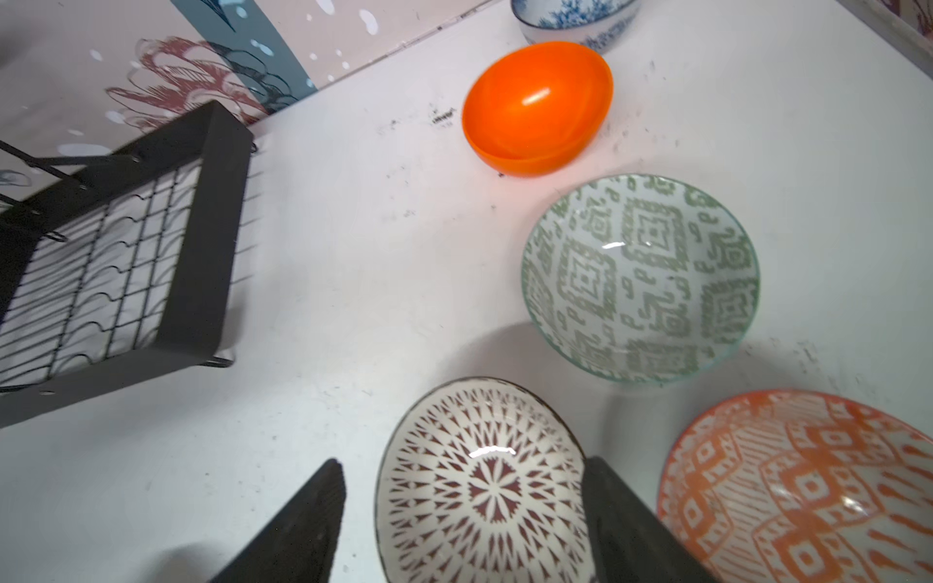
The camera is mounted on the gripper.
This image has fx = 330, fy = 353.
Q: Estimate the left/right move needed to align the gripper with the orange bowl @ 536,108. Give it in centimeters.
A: right 5.9
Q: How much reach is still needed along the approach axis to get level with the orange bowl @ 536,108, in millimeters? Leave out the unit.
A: 252
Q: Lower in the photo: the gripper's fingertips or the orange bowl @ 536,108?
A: the gripper's fingertips
